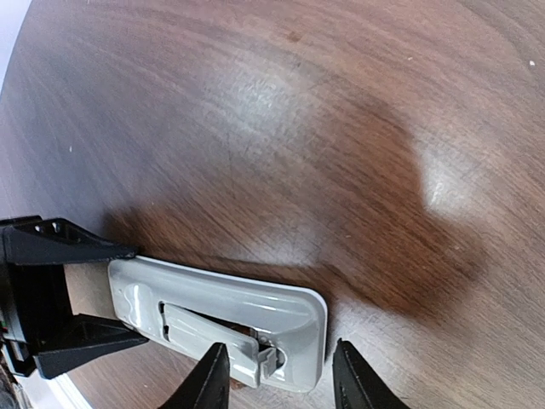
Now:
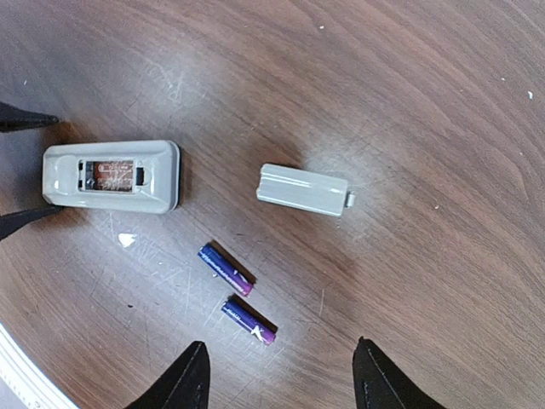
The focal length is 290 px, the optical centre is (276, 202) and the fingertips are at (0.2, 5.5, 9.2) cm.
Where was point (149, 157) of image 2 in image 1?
[281, 329]
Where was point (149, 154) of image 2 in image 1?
[280, 323]
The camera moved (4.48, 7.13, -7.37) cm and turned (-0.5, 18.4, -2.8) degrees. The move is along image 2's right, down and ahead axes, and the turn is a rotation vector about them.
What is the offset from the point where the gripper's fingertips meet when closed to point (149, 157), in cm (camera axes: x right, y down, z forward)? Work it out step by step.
In image 1: (281, 329)
Lens distortion: small
Without the rotation = (281, 329) rotated by (0.5, -18.4, 2.8) degrees = (179, 330)
Shift in y = 330 - 157 = 173 px
Pixels from centre = 330 - 202 = 128 px
Depth = (focal length * move down - pixels from centre * move ahead) / shift = (290 * 7.13 - 128 * (-7.37)) / 173 = (2067.7 - (-943.36)) / 173 = 3011.06 / 173 = 17.4 cm
Right of the camera: about -8.3 cm
Down from the camera: about -3.0 cm
From the fingertips = (right, down, depth) - fingertips = (-8.3, -3.0, 17.4) - (0.2, 5.5, 9.2) = (-8.5, -8.5, 8.2) cm
Is that point where the fingertips would close? no
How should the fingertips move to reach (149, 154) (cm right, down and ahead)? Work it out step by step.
In image 1: (280, 323)
Lens distortion: small
Without the rotation = (280, 323) rotated by (0.5, -18.4, 2.8) degrees = (178, 324)
Shift in y = 324 - 154 = 170 px
Pixels from centre = 324 - 202 = 122 px
Depth = (focal length * move down - pixels from centre * move ahead) / shift = (290 * 7.13 - 122 * (-7.37)) / 170 = (2067.7 - (-899.14)) / 170 = 2966.84 / 170 = 17.5 cm
Right of the camera: about -8.3 cm
Down from the camera: about -3.1 cm
From the fingertips = (right, down, depth) - fingertips = (-8.3, -3.1, 17.5) - (0.2, 5.5, 9.2) = (-8.5, -8.6, 8.3) cm
Is that point where the fingertips would close? no
